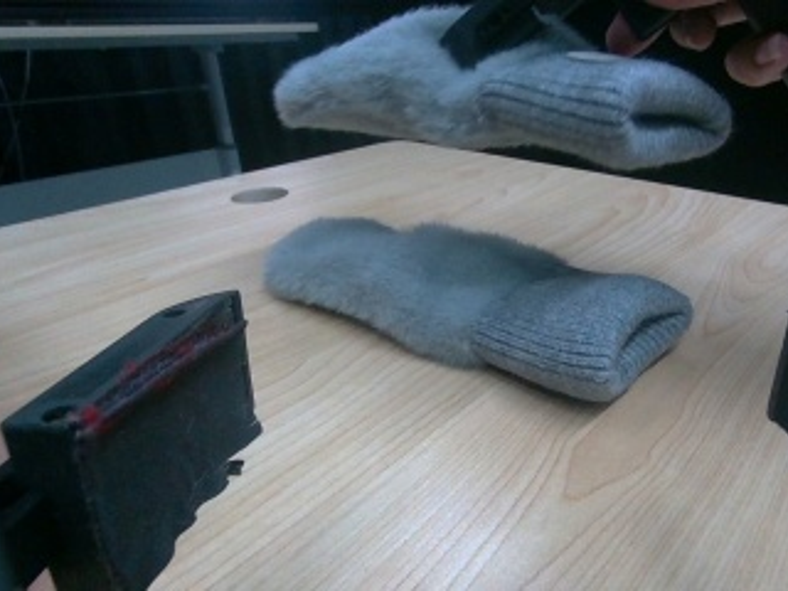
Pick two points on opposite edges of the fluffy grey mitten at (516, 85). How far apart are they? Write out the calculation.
Physical size: about 19.5 cm
Edges: (308, 59), (730, 113)
Apparent size = sqrt((730 - 308)^2 + (113 - 59)^2) = 425 px
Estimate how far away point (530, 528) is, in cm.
15.8
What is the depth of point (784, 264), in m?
0.325
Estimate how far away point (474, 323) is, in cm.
22.9
